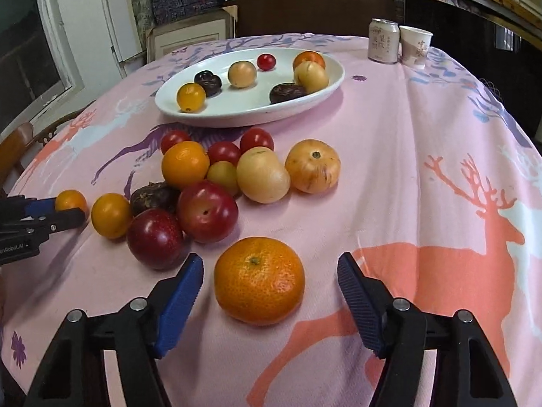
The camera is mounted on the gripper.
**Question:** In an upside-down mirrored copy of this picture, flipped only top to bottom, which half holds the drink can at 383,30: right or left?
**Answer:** right

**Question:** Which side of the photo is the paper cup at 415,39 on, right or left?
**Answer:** right

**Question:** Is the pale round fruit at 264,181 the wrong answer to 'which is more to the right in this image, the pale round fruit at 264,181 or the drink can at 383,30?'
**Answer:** yes

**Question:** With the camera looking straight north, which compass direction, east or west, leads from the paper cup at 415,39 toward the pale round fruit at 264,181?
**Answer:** west

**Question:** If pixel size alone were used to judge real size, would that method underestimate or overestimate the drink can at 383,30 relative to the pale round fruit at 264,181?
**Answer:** underestimate

